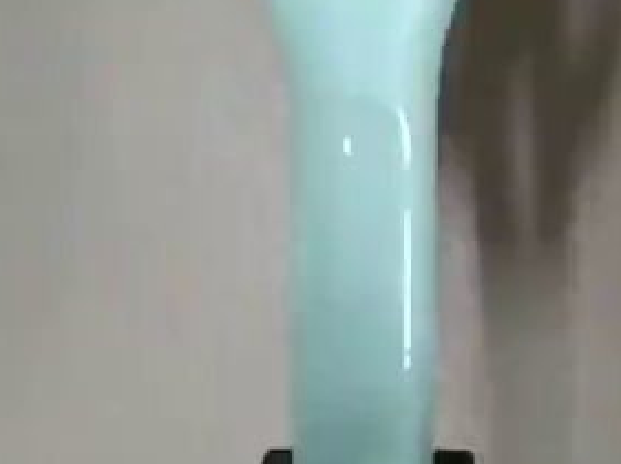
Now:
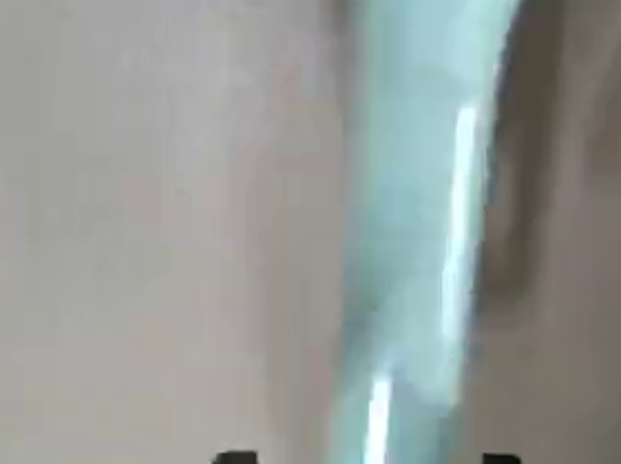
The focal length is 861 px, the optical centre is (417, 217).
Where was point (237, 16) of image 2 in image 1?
hidden
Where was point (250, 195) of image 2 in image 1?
hidden
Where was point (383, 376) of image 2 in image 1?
moved
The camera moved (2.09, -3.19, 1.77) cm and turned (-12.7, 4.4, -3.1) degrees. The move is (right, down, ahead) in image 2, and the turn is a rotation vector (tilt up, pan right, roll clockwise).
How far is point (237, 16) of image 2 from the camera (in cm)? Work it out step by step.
Match in image 1: hidden, so can't triangulate
Estimated depth ≈ 19.0 cm
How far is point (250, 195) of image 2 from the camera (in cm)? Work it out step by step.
Match in image 1: hidden, so can't triangulate
Estimated depth ≈ 21.7 cm
